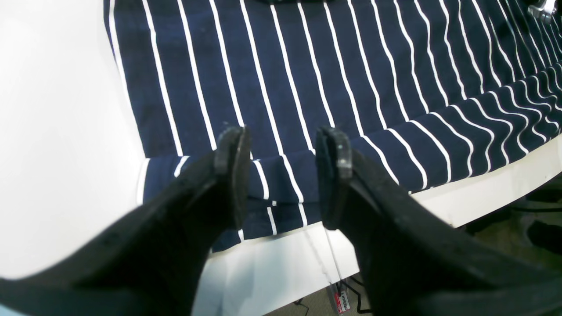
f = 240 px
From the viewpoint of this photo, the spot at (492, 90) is 291 millimetres away.
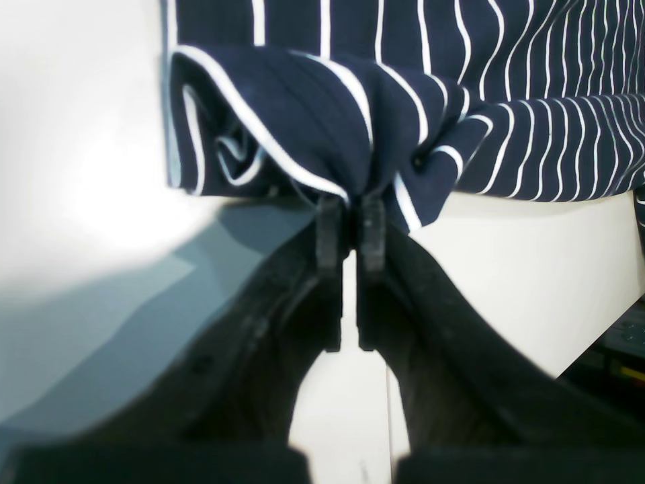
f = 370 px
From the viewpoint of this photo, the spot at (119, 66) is 112 millimetres away.
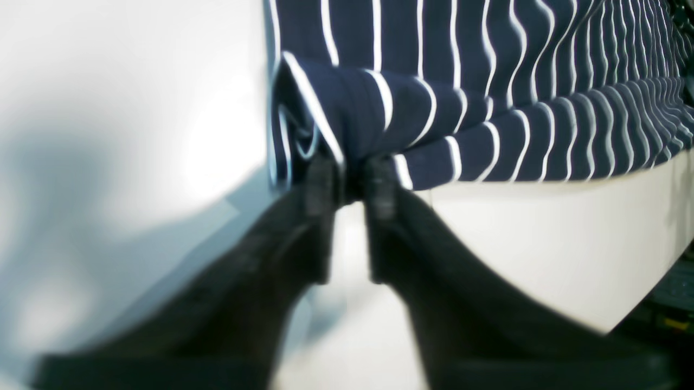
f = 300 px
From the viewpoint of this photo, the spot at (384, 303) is 157 millimetres away.
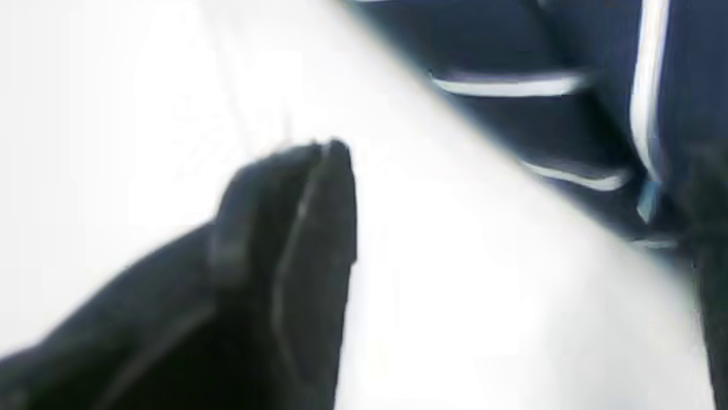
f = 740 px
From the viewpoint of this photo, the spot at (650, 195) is 188 millimetres away.
